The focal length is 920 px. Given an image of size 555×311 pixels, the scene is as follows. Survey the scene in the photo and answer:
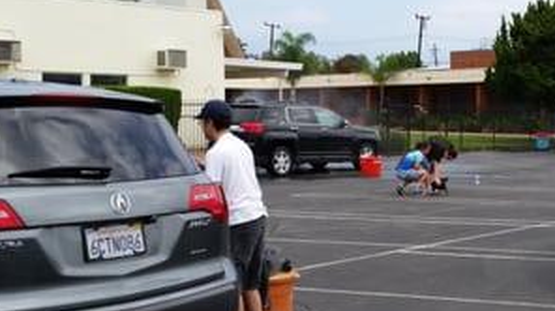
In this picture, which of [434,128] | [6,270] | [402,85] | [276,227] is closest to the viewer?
[6,270]

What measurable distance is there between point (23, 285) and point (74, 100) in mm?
1009

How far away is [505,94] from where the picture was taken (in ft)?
136

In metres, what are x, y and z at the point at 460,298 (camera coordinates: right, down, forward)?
(1.59, 1.25, 7.89)

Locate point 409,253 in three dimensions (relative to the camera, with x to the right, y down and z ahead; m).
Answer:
(1.51, 1.13, 10.45)

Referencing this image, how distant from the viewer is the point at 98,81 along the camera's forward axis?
93.9 ft

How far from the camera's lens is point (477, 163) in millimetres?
26694

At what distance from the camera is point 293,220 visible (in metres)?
14.0

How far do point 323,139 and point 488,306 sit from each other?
612 inches

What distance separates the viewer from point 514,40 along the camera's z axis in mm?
40136

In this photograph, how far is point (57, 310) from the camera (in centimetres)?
404

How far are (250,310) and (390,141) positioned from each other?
25.8 m

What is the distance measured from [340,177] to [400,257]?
12278 mm

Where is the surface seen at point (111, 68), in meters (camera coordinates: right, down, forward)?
(-4.99, -2.64, 28.50)

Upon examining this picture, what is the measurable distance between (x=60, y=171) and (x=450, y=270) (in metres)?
5.79

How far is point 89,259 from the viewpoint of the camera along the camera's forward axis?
13.9 ft

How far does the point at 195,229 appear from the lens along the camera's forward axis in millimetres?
4711

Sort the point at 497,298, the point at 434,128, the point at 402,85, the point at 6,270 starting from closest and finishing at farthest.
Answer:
the point at 6,270
the point at 497,298
the point at 434,128
the point at 402,85

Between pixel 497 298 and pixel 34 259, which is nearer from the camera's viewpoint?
pixel 34 259

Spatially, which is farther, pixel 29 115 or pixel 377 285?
pixel 377 285

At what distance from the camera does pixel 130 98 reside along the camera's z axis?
4.92 metres

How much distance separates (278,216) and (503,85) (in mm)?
28531
